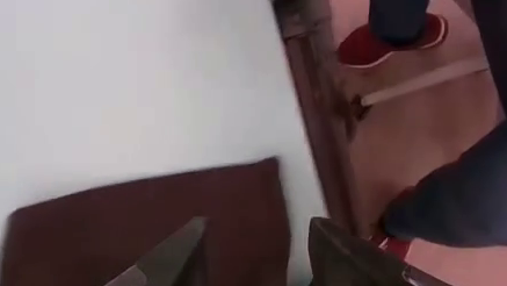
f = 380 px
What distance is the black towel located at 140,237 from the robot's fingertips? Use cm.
Approx. 10.4 centimetres.

